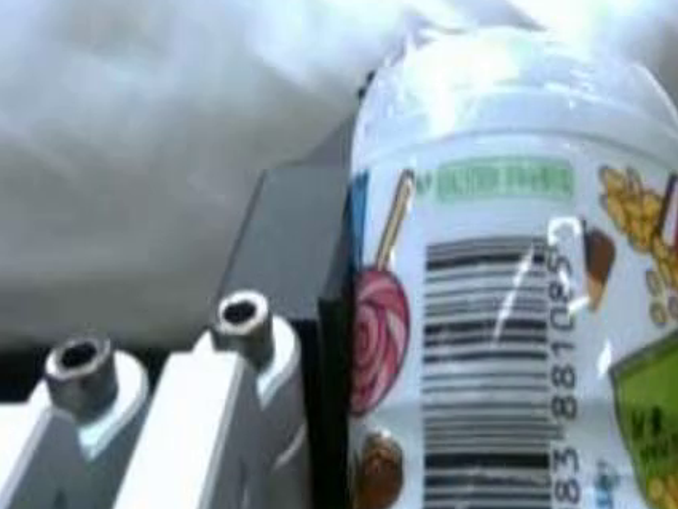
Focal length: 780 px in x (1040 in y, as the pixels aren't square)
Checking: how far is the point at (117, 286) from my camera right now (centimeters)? approximately 54.4 cm
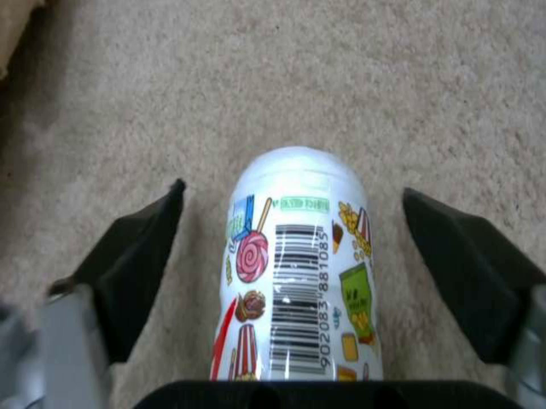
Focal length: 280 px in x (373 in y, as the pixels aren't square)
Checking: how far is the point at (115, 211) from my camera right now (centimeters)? approximately 13.7 cm
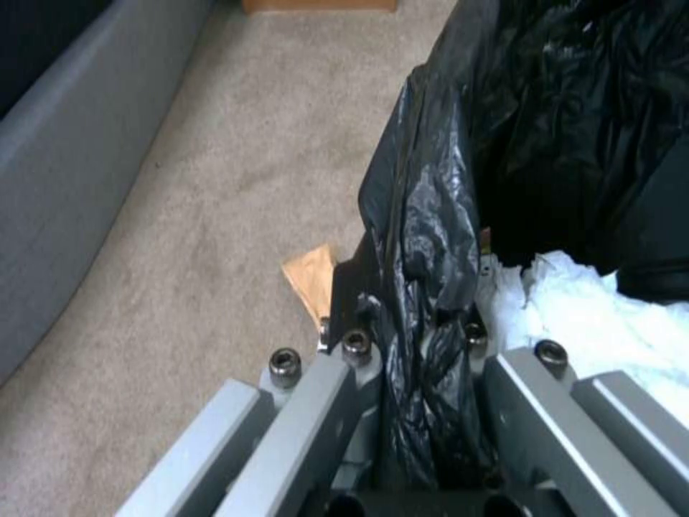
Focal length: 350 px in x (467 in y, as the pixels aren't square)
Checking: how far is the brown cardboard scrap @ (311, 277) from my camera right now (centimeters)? approximately 40.8 cm
